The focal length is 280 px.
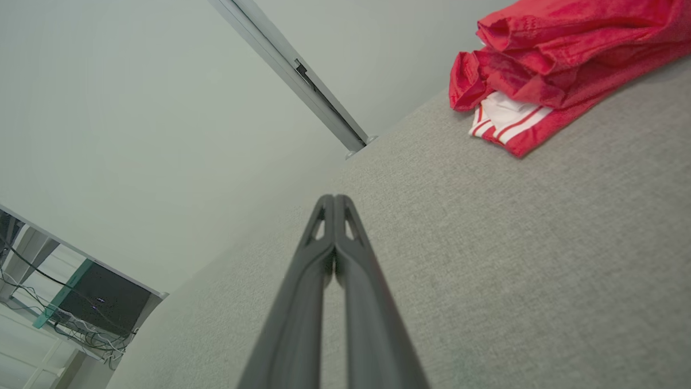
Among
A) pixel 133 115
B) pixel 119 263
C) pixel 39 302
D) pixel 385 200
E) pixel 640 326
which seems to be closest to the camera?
pixel 640 326

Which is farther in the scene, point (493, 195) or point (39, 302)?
point (39, 302)

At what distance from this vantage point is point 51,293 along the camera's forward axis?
4.887ft

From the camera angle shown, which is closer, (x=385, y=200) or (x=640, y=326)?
(x=640, y=326)

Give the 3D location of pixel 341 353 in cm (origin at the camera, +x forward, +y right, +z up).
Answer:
(21.1, -0.3, -11.8)

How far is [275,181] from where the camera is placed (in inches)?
31.73

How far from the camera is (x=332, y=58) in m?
0.618

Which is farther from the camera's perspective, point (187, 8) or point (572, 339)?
point (187, 8)

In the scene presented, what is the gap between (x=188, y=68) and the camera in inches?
24.27

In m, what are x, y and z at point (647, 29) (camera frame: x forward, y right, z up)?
(0.174, 0.198, 0.108)

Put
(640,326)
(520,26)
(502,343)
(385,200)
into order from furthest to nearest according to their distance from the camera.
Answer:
(385,200)
(520,26)
(502,343)
(640,326)

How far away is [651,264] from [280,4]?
2.149 feet

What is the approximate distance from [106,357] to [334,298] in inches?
84.70

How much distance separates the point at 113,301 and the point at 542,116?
2.389 meters

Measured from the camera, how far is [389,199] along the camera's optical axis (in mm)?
291

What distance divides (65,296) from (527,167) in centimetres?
219.6

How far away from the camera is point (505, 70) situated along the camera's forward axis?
254 mm

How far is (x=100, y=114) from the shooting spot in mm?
671

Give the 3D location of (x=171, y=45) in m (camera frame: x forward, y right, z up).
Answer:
(0.588, -0.380, 0.326)

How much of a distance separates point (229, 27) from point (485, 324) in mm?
676

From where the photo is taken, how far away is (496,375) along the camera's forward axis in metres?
0.146

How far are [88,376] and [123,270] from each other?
1.692m

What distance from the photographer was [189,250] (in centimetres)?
97.4
